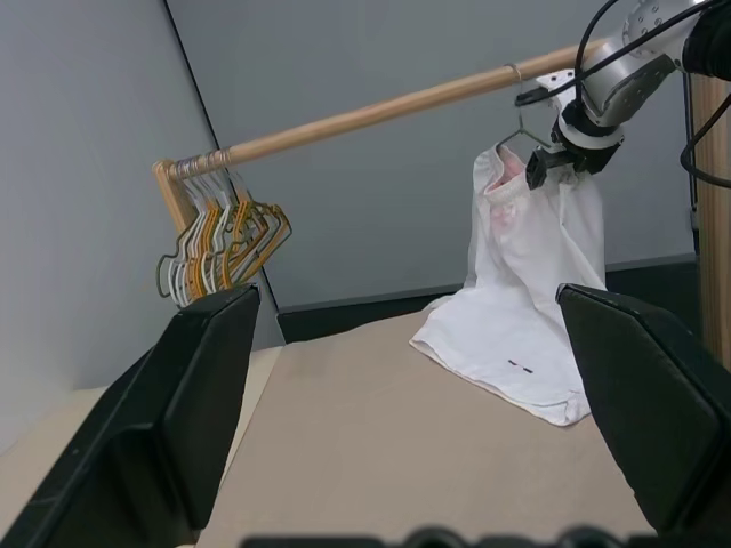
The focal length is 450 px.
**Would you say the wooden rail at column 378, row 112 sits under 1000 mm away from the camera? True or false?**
true

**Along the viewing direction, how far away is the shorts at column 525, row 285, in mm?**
588 mm

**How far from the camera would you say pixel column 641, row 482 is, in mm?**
73 mm

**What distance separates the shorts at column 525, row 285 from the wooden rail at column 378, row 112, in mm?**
321 mm

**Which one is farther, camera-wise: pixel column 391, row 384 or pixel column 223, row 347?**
pixel column 391, row 384

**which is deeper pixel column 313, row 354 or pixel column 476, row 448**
pixel column 313, row 354

